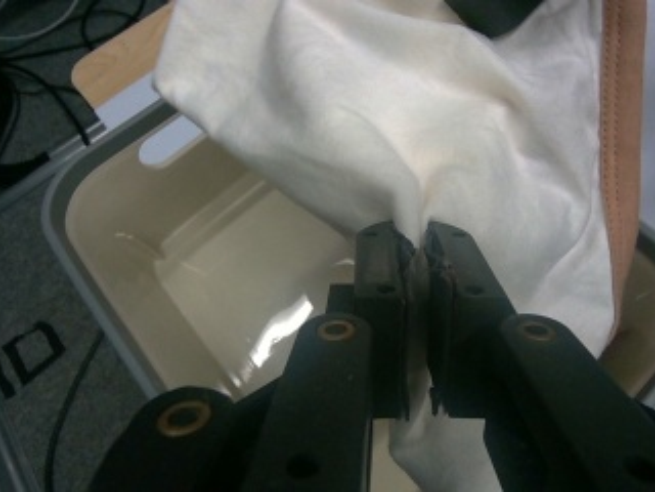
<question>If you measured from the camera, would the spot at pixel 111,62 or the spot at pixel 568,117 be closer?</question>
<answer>the spot at pixel 568,117</answer>
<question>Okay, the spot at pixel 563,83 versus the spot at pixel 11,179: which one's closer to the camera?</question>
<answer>the spot at pixel 563,83</answer>
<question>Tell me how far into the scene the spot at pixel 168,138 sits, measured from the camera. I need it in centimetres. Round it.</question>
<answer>around 29 centimeters</answer>
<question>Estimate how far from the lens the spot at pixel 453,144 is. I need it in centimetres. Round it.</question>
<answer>around 11 centimeters</answer>
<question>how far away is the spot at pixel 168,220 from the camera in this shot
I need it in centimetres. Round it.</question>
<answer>around 31 centimeters</answer>
